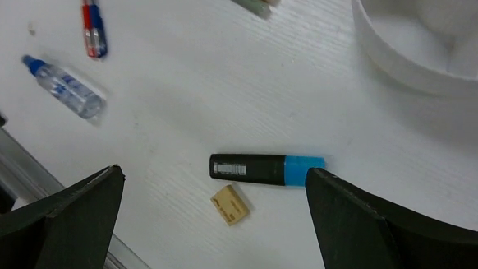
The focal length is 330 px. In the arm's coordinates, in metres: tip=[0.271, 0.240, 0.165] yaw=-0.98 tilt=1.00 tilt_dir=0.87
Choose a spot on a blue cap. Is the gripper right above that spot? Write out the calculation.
Blue cap: at (298, 166)
Going straight down, the gripper lands at: (278, 166)
Gap right in the picture: about 0.017 m
Gap up in the picture: about 0.000 m
Picture right, in the arm's axes = (cos(yaw), sin(yaw)) = (cos(-0.98), sin(-0.98)) = (0.557, -0.830)
Picture up, in the arm's axes = (-sin(yaw), cos(yaw)) = (0.830, 0.557)
Move = gap right * picture right + gap up * picture up = 0.017 * (0.557, -0.830) + 0.000 * (0.830, 0.557) = (0.009, -0.014) m
New position = tip + move = (0.271, 0.240) + (0.009, -0.014) = (0.280, 0.226) m
Length of the move = sqrt(0.009^2 + (-0.014)^2) = 0.017 m
Lined up (within 0.02 m)? 0.017 < 0.02, so yes
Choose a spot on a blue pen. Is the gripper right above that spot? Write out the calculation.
Blue pen: at (282, 170)
Going straight down, the gripper lands at: (278, 166)
Gap right in the picture: about 0.003 m
Gap up in the picture: about -0.003 m
Picture right, in the arm's axes = (cos(yaw), sin(yaw)) = (cos(-0.98), sin(-0.98)) = (0.557, -0.830)
Picture up, in the arm's axes = (-sin(yaw), cos(yaw)) = (0.830, 0.557)
Move = gap right * picture right + gap up * picture up = 0.003 * (0.557, -0.830) + (-0.003) * (0.830, 0.557) = (-0.001, -0.004) m
New position = tip + move = (0.271, 0.240) + (-0.001, -0.004) = (0.270, 0.236) m
Length of the move = sqrt((-0.001)^2 + (-0.004)^2) = 0.004 m
Lined up (within 0.02 m)? 0.004 < 0.02, so yes
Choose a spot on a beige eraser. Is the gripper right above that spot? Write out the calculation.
Beige eraser: at (228, 203)
Going straight down, the gripper lands at: (278, 166)
Gap right in the picture: about -0.049 m
Gap up in the picture: about -0.035 m
Picture right, in the arm's axes = (cos(yaw), sin(yaw)) = (cos(-0.98), sin(-0.98)) = (0.557, -0.830)
Picture up, in the arm's axes = (-sin(yaw), cos(yaw)) = (0.830, 0.557)
Move = gap right * picture right + gap up * picture up = -0.049 * (0.557, -0.830) + (-0.035) * (0.830, 0.557) = (-0.056, 0.021) m
New position = tip + move = (0.271, 0.240) + (-0.056, 0.021) = (0.215, 0.261) m
Length of the move = sqrt((-0.056)^2 + 0.021^2) = 0.060 m
Lined up (within 0.02 m)? 0.060 >= 0.02, so no
